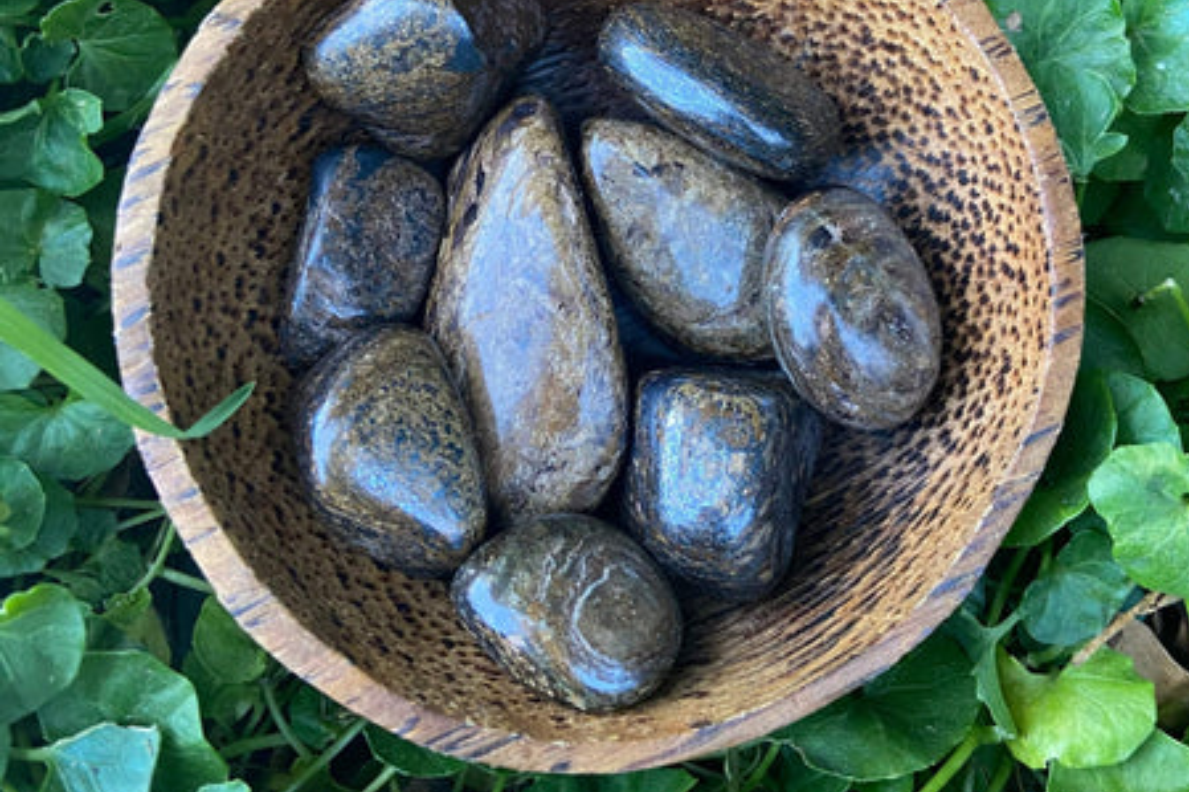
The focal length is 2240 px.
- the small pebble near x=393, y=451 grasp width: 2.1cm
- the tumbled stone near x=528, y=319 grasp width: 2.3cm
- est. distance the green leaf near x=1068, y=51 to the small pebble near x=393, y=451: 10.6cm
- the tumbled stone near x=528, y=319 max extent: 5.2cm
